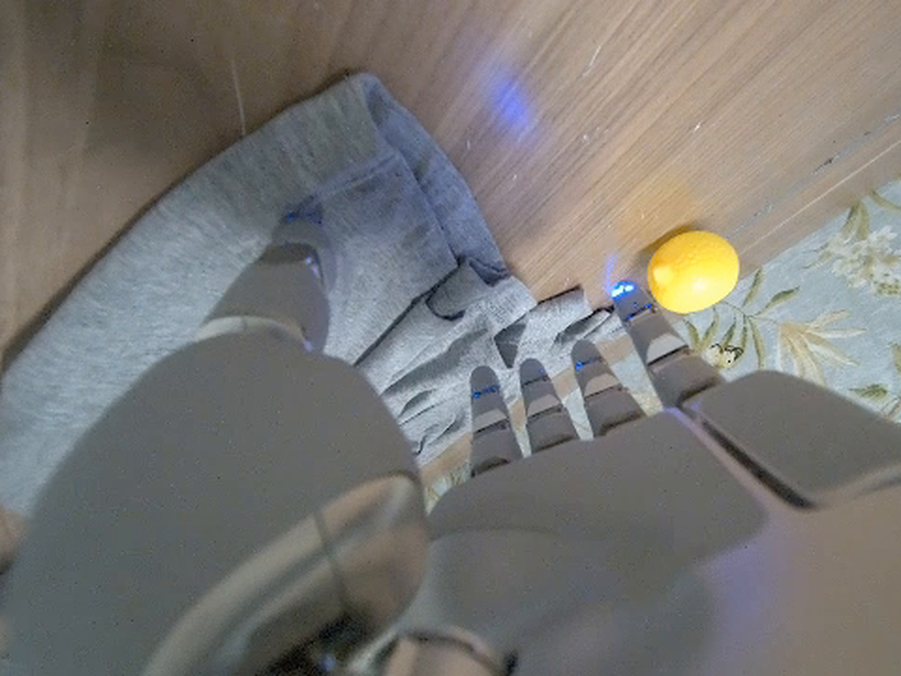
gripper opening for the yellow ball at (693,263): 6.6 cm
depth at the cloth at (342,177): 12.5 cm
